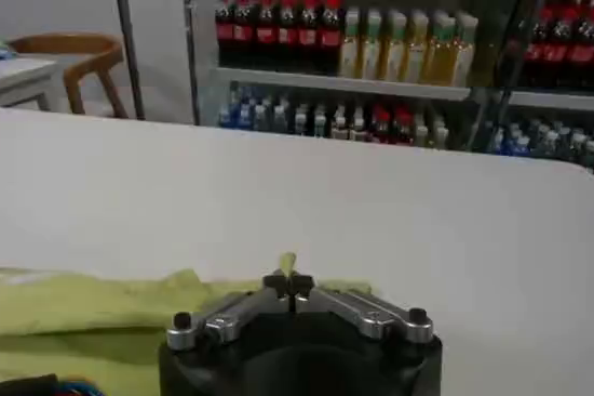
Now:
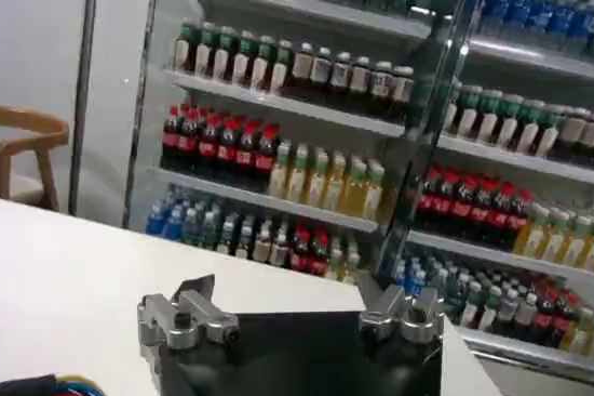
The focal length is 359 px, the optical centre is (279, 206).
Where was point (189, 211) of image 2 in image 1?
[257, 108]
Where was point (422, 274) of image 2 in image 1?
[525, 140]
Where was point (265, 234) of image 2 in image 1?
[340, 121]
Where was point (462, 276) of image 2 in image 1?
[576, 136]
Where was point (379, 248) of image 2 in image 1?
[473, 118]
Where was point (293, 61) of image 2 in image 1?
out of view
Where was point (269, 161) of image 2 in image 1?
[336, 36]
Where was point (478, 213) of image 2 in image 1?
out of view
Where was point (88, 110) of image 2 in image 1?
[133, 20]
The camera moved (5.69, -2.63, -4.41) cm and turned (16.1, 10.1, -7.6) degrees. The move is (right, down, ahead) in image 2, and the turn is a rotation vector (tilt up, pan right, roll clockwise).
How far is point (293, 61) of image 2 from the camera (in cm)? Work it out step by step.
In image 1: out of view, so can't triangulate
Depth by eye ≈ 128.7 cm
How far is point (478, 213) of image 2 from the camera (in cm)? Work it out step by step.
In image 1: out of view, so can't triangulate
Depth by eye ≈ 132.0 cm
